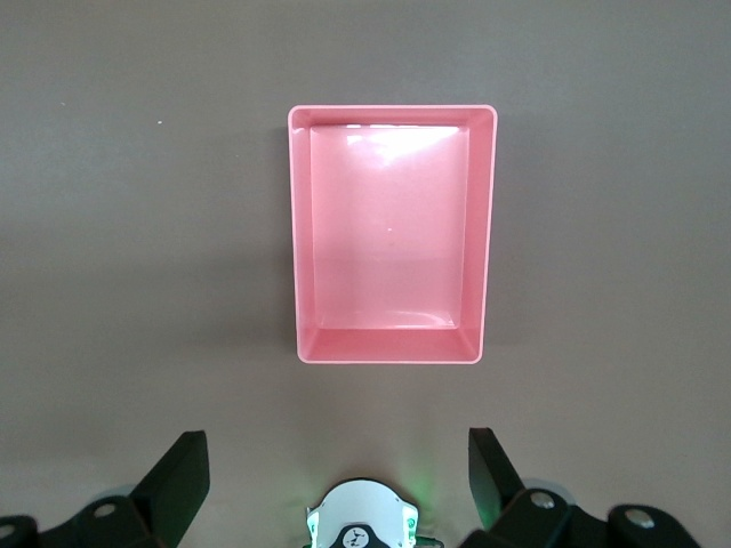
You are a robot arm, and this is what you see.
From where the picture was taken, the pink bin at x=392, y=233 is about 63.7 cm away.
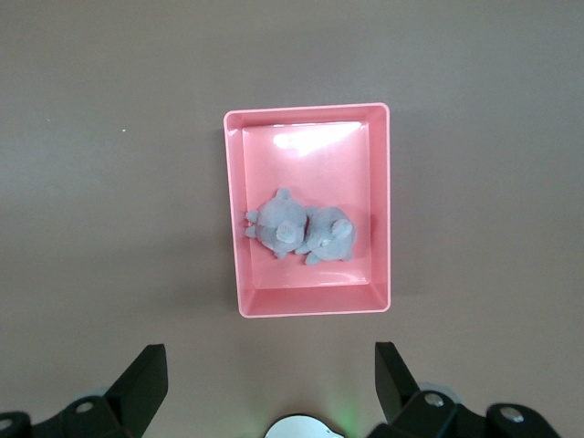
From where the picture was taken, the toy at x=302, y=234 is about 58.2 cm away.
